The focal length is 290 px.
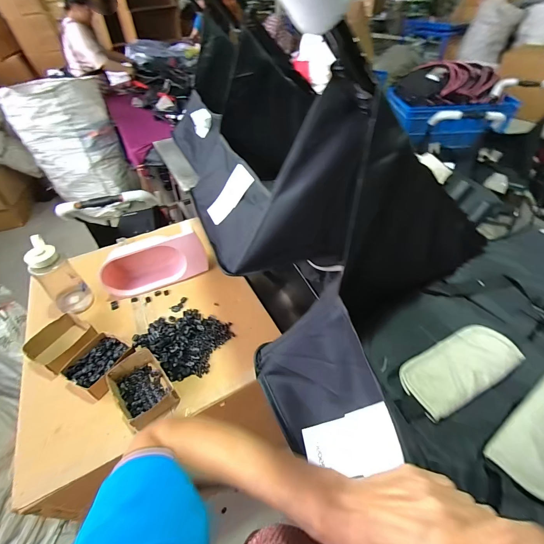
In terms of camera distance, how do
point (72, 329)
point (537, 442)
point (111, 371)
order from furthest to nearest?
point (72, 329), point (111, 371), point (537, 442)

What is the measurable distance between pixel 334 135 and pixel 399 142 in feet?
0.392

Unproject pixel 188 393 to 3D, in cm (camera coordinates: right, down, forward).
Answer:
(-18.8, 27.3, 65.1)

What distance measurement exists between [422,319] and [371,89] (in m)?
0.363

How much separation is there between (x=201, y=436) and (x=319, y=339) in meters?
0.167

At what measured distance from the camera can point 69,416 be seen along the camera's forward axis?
24.64 inches

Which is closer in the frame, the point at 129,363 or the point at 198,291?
the point at 129,363

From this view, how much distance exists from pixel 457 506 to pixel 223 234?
49.0 cm

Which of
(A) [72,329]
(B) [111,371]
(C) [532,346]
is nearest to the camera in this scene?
(C) [532,346]

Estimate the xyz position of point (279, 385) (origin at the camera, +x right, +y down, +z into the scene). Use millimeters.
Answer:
(10, 146, 373)

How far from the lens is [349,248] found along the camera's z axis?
1.010 ft

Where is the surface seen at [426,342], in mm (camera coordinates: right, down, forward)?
(235, 107, 443)

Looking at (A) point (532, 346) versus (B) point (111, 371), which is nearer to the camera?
(A) point (532, 346)

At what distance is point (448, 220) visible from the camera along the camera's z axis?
0.467 m

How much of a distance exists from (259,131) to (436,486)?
702mm

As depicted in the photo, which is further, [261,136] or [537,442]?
[261,136]

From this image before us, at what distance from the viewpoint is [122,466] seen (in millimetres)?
290

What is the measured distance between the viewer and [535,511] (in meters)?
0.292

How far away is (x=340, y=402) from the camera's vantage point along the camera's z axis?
0.338m

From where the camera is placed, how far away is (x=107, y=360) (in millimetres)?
679

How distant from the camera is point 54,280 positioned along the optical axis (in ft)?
2.512

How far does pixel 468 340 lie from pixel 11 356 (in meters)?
1.756

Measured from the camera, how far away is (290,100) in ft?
2.278
